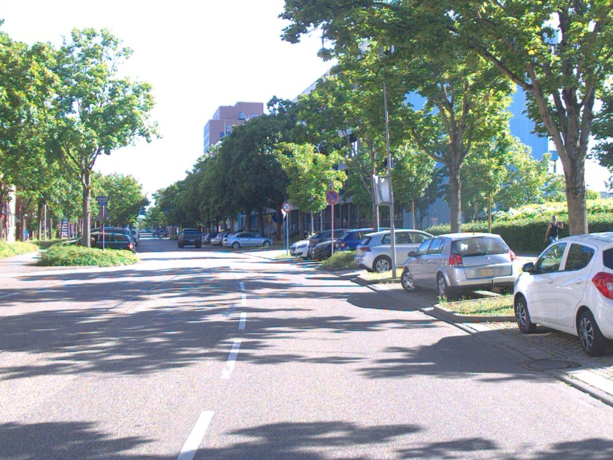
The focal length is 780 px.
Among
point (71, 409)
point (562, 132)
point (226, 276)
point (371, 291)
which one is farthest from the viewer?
point (226, 276)

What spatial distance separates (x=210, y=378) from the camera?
842cm

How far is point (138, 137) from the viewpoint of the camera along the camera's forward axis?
1569 inches

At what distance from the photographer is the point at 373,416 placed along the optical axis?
21.9 ft

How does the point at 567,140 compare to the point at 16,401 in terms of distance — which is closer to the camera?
the point at 16,401

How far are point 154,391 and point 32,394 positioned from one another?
1.19 metres

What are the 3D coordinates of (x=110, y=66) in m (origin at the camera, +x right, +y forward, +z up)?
(-9.61, 38.75, 7.68)

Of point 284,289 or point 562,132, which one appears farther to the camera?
point 284,289

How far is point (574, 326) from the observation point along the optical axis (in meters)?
10.4

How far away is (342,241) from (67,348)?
24.5m

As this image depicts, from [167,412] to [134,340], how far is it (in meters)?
4.82

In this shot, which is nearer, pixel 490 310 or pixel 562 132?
pixel 490 310

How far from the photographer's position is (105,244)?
125 ft

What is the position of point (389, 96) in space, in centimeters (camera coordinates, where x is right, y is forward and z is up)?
(266, 2481, 406)

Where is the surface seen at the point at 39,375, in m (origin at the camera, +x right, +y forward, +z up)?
(-3.02, 8.93, -1.57)

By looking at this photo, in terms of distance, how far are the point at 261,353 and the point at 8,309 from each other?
29.2 feet

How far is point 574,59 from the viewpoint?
610 inches

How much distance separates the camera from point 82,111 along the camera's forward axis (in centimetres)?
3883

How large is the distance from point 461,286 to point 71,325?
8.31 meters

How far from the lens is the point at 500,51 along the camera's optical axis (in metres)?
14.7

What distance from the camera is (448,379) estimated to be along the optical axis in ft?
27.6

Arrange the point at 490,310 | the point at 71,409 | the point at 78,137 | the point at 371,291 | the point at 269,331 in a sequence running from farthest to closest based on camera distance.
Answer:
the point at 78,137 > the point at 371,291 > the point at 490,310 > the point at 269,331 > the point at 71,409

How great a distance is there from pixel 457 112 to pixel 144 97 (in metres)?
18.4
